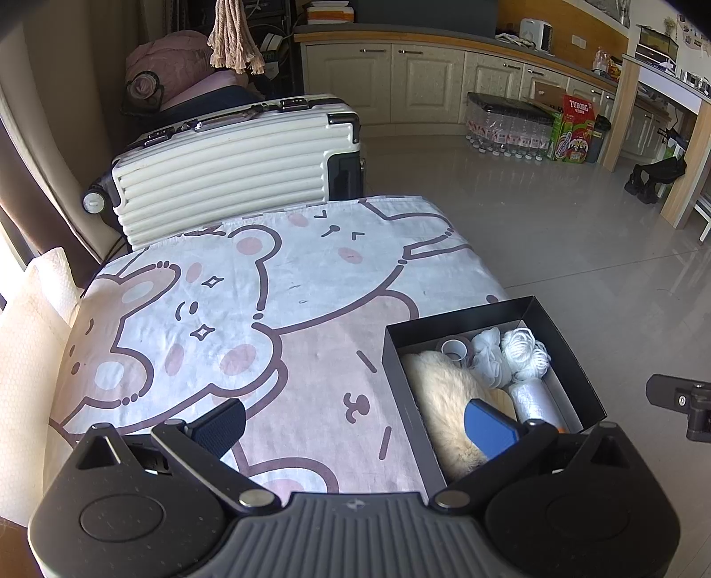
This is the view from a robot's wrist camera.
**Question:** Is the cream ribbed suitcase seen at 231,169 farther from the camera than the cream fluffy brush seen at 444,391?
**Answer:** yes

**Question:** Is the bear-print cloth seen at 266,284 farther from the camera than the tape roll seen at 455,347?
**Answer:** yes

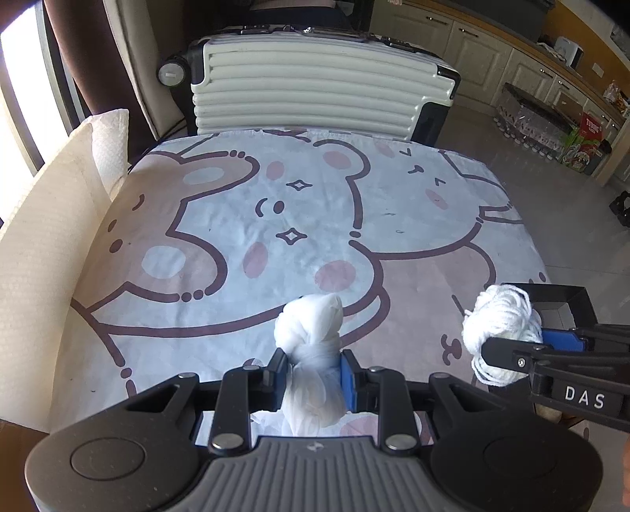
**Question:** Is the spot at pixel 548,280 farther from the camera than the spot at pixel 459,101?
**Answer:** no

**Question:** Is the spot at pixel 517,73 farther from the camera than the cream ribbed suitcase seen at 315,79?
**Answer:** yes

